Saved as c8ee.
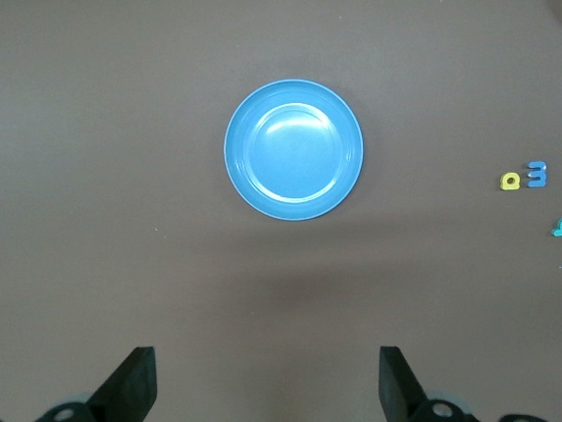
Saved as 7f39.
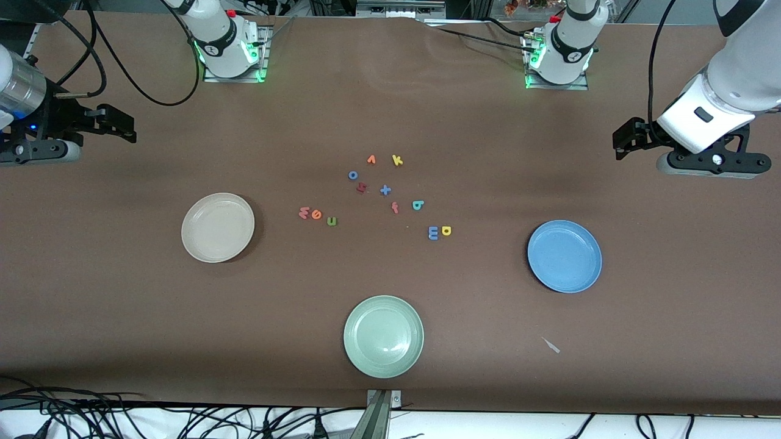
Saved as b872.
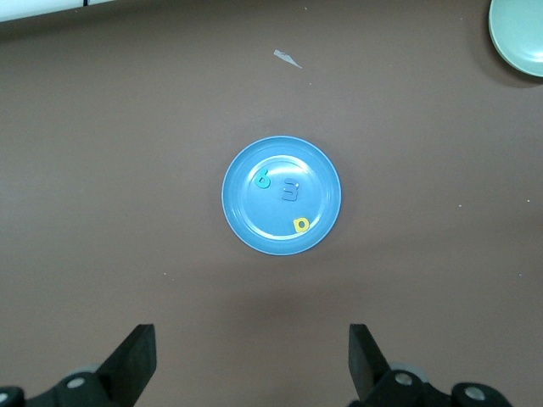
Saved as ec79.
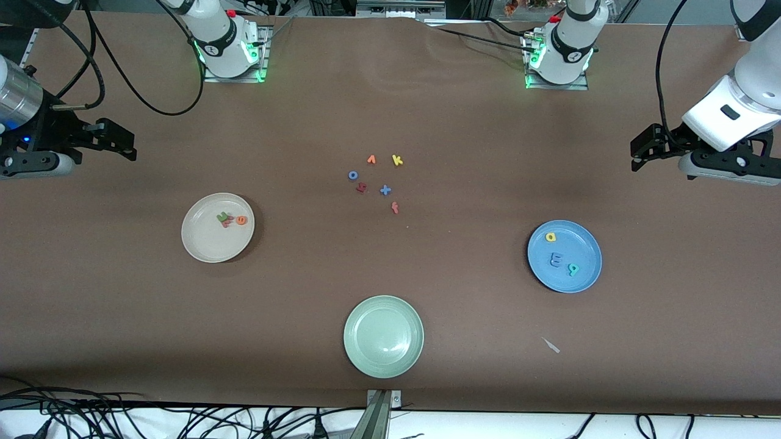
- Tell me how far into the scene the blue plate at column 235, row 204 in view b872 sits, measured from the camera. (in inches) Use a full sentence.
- The blue plate at column 235, row 204 in view b872 is at a depth of 21.9in.
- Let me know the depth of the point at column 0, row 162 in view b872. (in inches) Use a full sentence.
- The camera is separated from the point at column 0, row 162 in view b872 by 22.9in.
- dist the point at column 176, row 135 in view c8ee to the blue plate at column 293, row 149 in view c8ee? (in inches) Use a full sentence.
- The point at column 176, row 135 in view c8ee and the blue plate at column 293, row 149 in view c8ee are 7.0in apart.
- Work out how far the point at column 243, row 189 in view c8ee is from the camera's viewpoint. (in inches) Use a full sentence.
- The point at column 243, row 189 in view c8ee appears at a camera distance of 22.0in.
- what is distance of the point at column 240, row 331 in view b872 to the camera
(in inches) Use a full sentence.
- From where the picture was taken, the point at column 240, row 331 in view b872 is about 23.0in away.
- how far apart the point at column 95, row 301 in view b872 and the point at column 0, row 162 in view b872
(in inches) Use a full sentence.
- The vector from the point at column 95, row 301 in view b872 to the point at column 0, row 162 in view b872 has a length of 11.8in.
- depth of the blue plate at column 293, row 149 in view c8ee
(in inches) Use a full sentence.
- In camera coordinates, the blue plate at column 293, row 149 in view c8ee has a depth of 21.8in.
